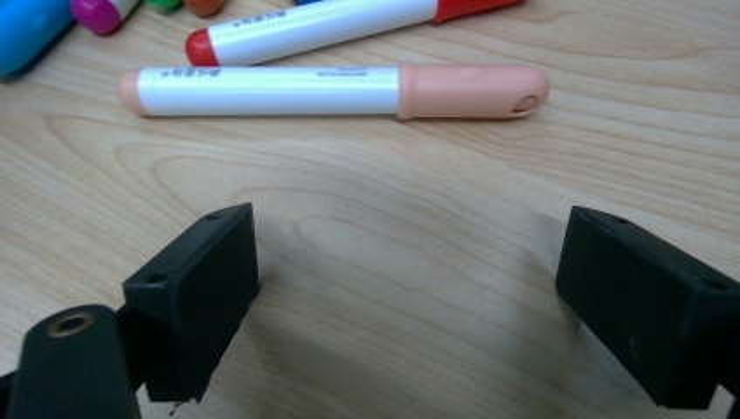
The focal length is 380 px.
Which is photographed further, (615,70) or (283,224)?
(615,70)

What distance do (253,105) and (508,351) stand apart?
4.02 inches

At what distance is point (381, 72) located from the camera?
0.383 feet

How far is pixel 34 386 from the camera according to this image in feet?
0.151

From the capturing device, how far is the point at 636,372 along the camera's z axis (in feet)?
0.228

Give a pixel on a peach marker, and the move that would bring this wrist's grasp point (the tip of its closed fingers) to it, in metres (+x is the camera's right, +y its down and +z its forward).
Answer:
[334, 89], offset (-0.020, -0.043, 0.004)

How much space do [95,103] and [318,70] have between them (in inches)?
3.22

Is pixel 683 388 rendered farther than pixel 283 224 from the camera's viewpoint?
No

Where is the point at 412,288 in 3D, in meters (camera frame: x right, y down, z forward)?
(0.012, 0.021, 0.102)

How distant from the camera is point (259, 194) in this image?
11.5 centimetres

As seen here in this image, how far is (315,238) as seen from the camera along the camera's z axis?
0.109 metres

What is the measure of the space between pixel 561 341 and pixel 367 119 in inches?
3.41

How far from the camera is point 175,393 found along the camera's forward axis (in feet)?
0.207

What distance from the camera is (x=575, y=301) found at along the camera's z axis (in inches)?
3.64

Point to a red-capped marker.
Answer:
(322, 23)

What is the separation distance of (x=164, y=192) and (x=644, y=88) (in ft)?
0.544

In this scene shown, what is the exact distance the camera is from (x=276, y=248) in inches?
4.23

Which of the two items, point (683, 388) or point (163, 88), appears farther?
point (163, 88)

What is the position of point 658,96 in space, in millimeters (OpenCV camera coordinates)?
(101, -39, 132)
